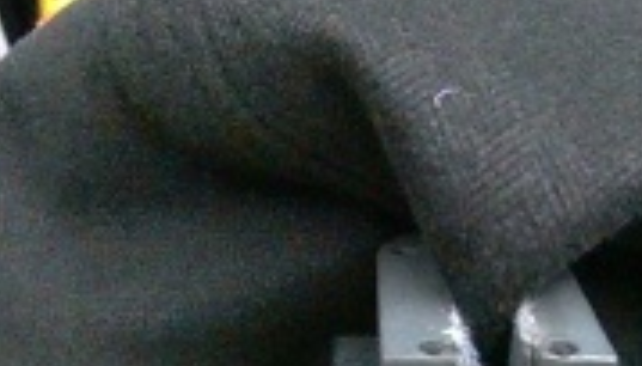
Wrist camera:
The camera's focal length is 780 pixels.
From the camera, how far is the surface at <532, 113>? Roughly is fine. 9 centimeters
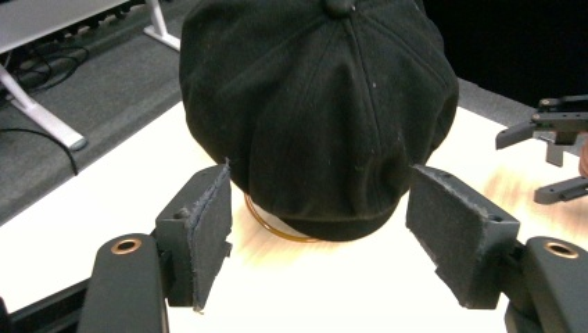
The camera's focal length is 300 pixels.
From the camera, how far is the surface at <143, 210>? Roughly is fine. 36 centimeters
